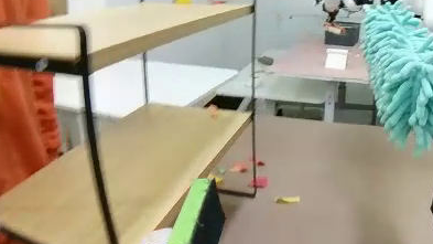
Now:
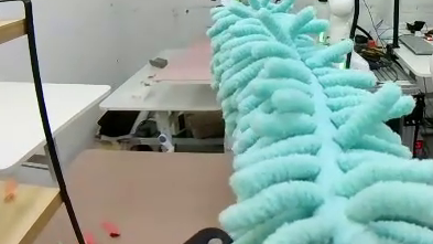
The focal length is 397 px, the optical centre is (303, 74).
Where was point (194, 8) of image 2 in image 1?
[297, 15]
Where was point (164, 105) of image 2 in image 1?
[272, 94]
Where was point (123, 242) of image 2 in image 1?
[267, 168]
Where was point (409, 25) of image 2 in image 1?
out of view
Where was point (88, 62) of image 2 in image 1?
[197, 55]
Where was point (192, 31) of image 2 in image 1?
[293, 36]
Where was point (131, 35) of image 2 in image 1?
[236, 35]
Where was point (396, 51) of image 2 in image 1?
out of view
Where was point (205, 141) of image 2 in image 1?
hidden
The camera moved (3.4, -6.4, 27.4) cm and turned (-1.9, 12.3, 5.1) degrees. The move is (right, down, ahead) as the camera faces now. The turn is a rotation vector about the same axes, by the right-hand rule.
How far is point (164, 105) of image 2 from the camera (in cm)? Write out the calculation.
Match in image 1: (272, 94)
Lens distortion: too large to triangulate
Depth ≈ 166.8 cm
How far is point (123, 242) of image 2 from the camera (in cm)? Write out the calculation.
Match in image 1: (267, 168)
Lens distortion: too large to triangulate
Depth ≈ 50.4 cm
